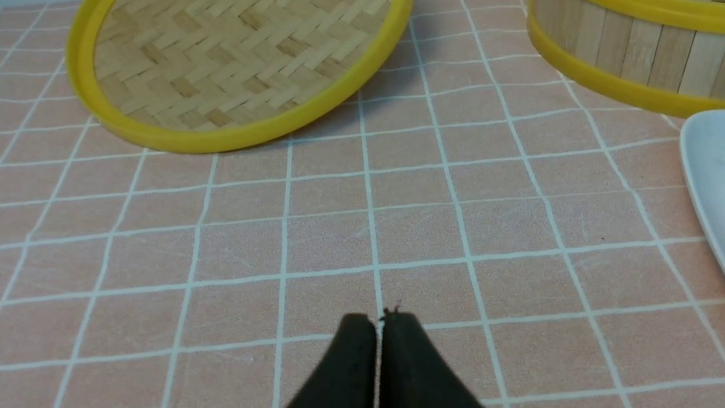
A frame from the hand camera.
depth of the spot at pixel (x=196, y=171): around 15.0 inches
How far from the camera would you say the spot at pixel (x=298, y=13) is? around 18.3 inches
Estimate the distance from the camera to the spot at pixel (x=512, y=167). around 14.2 inches
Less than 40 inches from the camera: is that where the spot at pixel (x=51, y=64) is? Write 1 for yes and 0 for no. 1
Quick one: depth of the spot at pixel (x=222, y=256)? around 12.8 inches
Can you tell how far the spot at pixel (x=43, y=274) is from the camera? around 12.8 inches
